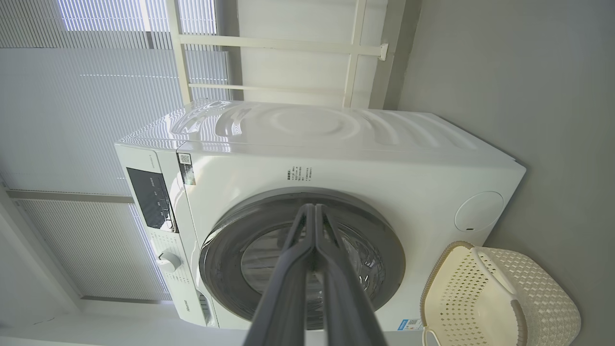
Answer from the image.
What depth does the camera see the cream basket at <495, 298> at? Around 520 mm
Determine the distance from the white washing machine at <336, 164> to the cream basket at <495, 298>. Around 495 mm
Length of the straight line joining the surface at <450, 77> and the surface at <222, 72>? Around 963 mm
Quick one: depth of the surface at <222, 72>? Around 1125 mm
Give an estimate of the distance between the surface at <119, 279> and the surface at <81, 238>. Around 443 mm
What depth does the camera see the surface at <81, 238> at? Around 1617 mm
Now determine: the surface at <255, 72> or the white washing machine at <336, 164>, which is farther from the camera? The surface at <255, 72>
